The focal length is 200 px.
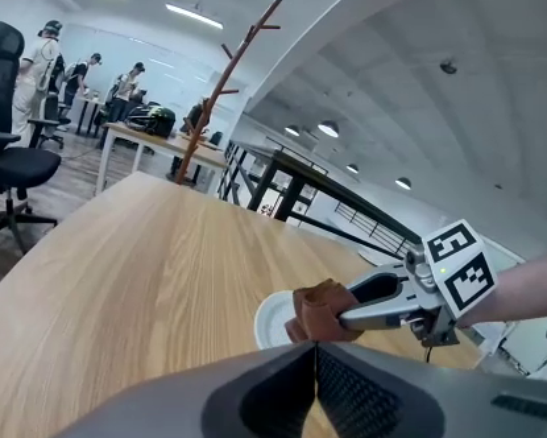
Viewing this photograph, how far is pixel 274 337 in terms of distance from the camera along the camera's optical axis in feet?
0.818

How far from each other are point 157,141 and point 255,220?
133.5 centimetres

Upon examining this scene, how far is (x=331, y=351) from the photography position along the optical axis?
0.280 ft

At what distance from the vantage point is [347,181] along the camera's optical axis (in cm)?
682.3

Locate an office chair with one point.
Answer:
(1, 156)

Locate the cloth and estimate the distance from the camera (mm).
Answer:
[318, 309], 206 mm

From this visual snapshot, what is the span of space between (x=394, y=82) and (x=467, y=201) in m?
3.825

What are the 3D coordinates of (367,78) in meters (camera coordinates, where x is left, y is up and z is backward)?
(-1.766, 2.947, -3.390)

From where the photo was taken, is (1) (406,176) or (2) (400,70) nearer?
(2) (400,70)

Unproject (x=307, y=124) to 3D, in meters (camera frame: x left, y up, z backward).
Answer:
(-1.057, 3.176, -6.352)

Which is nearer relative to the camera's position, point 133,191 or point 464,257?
point 464,257

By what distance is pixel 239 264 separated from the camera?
0.397 m

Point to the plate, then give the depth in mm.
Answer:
(274, 322), 275 mm

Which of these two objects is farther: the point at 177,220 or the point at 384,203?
the point at 384,203

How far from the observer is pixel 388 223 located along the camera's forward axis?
1072 millimetres

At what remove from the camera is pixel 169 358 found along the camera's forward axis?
0.551 ft

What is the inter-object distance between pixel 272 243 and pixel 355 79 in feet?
15.225

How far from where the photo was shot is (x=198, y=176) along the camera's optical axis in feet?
11.959

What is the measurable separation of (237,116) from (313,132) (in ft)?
8.821

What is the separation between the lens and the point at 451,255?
0.512 feet
